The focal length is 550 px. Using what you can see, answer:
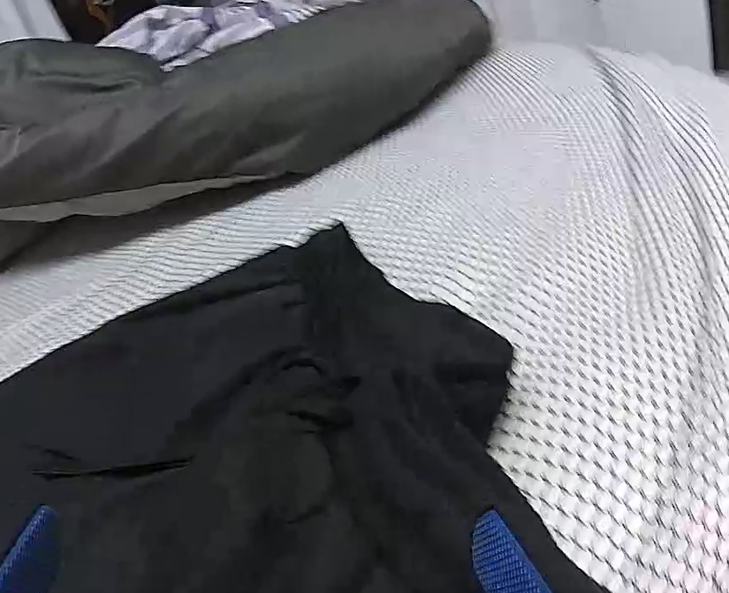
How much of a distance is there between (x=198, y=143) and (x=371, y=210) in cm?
20.1

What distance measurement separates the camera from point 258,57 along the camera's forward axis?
551 mm

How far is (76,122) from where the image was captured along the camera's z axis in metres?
0.512

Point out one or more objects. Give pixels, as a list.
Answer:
- crumpled waist (332, 374)

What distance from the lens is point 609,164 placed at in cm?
40.6

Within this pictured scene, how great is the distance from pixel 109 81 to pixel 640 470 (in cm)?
71.0

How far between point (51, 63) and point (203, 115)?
37.4cm

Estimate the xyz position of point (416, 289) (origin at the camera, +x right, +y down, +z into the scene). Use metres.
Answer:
(0.035, -0.005, 0.363)

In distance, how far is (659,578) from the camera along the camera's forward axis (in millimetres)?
165

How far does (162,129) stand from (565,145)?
0.389 meters

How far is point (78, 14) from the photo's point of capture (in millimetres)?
2228

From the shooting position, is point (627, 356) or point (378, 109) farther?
point (378, 109)

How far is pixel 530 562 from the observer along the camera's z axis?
0.090 meters

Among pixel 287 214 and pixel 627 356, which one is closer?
pixel 627 356

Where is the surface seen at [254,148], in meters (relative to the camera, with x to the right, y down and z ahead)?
(-0.108, -0.155, 0.540)

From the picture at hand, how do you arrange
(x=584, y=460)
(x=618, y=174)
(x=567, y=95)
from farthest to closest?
1. (x=567, y=95)
2. (x=618, y=174)
3. (x=584, y=460)

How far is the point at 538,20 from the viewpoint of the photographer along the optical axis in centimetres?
173.5

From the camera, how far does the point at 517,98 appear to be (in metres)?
0.560
